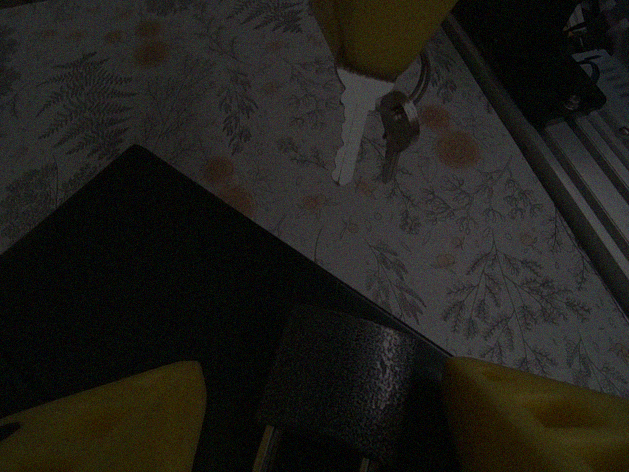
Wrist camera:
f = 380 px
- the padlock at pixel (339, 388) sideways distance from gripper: 0.3 centimetres to the right.
